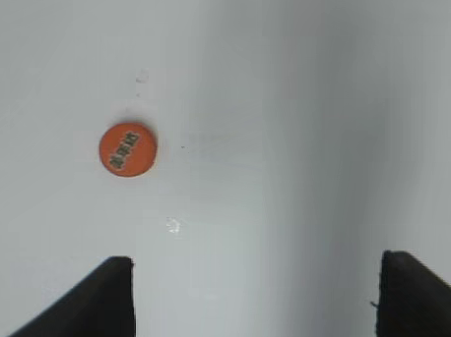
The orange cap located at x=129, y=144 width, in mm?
29mm, roughly.
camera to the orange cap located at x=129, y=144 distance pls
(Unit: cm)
The depth is 25.0cm.
